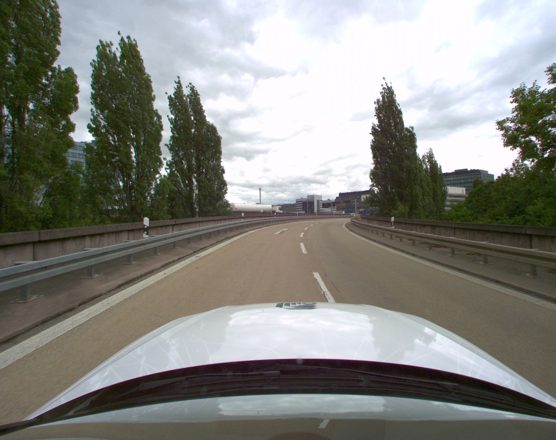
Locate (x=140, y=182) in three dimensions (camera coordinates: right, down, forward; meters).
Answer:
(-12.06, -3.27, 22.61)

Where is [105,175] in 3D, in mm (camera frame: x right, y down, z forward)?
(-14963, -3880, 22536)

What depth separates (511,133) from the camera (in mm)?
9103

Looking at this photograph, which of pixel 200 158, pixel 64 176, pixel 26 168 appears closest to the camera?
pixel 26 168

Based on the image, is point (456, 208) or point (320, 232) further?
point (456, 208)

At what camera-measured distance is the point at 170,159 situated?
1214 inches

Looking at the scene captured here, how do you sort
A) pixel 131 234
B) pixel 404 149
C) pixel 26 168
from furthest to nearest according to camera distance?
pixel 404 149 > pixel 26 168 > pixel 131 234

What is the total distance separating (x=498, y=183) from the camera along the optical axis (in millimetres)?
21149

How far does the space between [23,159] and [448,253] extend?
22744 mm

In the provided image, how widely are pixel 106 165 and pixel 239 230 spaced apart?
14.2 metres

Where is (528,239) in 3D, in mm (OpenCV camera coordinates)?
(6778, 533, 6306)

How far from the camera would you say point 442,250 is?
29.2 ft

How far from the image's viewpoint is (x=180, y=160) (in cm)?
3053

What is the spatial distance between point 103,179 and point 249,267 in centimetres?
2149

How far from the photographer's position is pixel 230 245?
35.4 feet

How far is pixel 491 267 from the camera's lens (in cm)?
626

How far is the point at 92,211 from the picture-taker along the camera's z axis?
2166 centimetres

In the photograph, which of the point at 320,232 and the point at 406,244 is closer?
the point at 406,244

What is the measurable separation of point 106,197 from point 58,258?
1852cm

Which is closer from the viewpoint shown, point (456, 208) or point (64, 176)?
point (64, 176)

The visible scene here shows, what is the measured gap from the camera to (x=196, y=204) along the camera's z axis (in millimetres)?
33190

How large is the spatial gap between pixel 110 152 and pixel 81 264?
2152 centimetres

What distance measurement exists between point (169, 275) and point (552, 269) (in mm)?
9036
